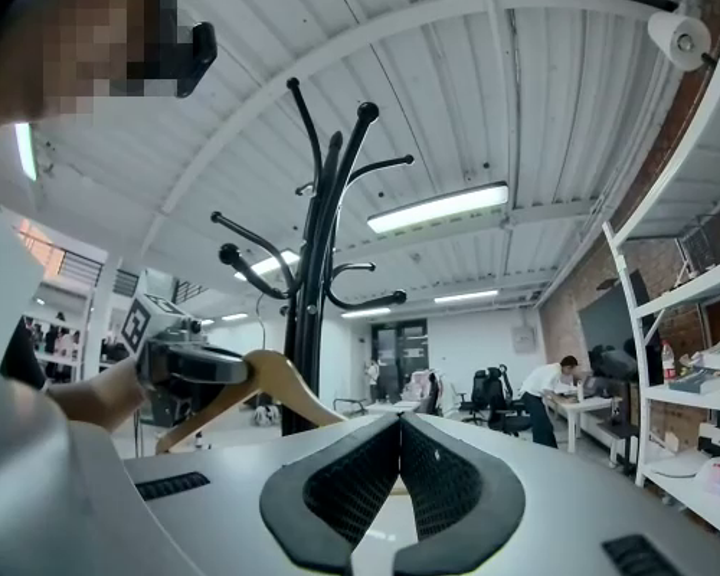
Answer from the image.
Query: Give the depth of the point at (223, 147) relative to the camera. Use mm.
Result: 1592 mm
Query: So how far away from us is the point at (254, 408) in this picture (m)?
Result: 4.347 m
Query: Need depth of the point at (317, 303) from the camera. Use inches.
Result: 11.7 in
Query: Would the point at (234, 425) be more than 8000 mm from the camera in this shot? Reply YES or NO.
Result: NO
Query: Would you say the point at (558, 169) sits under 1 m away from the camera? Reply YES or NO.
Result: NO
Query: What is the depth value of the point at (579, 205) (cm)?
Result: 159.6 cm
